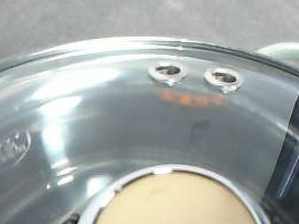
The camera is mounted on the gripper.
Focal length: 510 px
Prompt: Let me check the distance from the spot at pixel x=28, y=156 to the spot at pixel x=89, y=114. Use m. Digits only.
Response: 0.029

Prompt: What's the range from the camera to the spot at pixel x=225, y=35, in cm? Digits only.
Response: 40.9

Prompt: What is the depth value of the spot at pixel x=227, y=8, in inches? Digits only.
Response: 16.6

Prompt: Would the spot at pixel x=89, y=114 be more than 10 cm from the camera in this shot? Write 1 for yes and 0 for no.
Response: 1

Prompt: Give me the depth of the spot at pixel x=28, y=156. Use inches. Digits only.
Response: 8.1

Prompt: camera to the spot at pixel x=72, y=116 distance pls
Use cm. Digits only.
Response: 20.8

